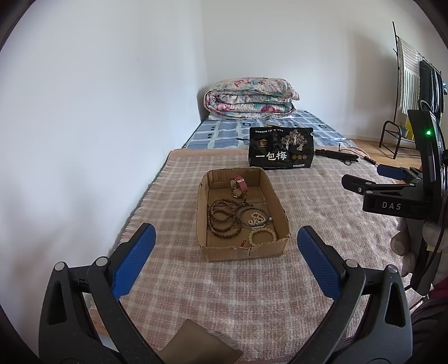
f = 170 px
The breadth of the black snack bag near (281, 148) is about one hundred forty-seven millimetres.
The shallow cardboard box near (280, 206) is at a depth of three hundred fifty-three millimetres.
